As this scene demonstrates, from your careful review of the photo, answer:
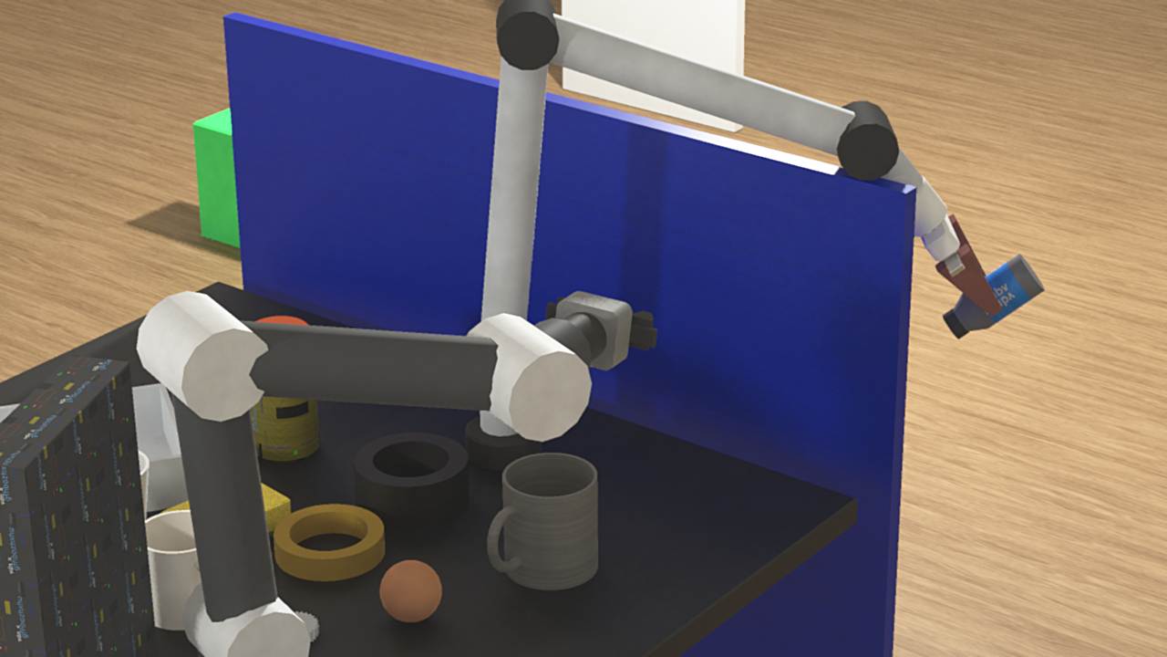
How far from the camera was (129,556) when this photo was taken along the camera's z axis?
2.168 m

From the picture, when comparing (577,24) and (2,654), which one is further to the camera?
(577,24)

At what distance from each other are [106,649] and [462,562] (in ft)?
1.301

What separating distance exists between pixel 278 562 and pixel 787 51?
12.583 ft

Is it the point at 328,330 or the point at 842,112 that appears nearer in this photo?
the point at 328,330

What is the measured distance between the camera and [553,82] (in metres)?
5.865

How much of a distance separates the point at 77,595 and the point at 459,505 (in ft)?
1.669

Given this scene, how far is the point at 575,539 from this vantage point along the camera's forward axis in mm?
2343

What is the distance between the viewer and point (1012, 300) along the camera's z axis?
2524mm

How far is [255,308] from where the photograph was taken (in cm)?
293.4

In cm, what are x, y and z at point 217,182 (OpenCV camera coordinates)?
(-72.4, -28.9, 496.5)

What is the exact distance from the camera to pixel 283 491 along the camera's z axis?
2536 millimetres

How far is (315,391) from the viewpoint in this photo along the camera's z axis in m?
1.996

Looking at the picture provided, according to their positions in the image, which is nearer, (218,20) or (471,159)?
(471,159)

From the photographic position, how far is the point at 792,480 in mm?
2546

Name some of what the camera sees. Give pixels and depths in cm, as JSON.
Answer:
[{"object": "ball", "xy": [410, 591], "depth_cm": 227.6}]

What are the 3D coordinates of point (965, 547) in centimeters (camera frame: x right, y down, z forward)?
(59.5, 34.2, 391.3)

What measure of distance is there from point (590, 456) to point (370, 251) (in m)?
0.452
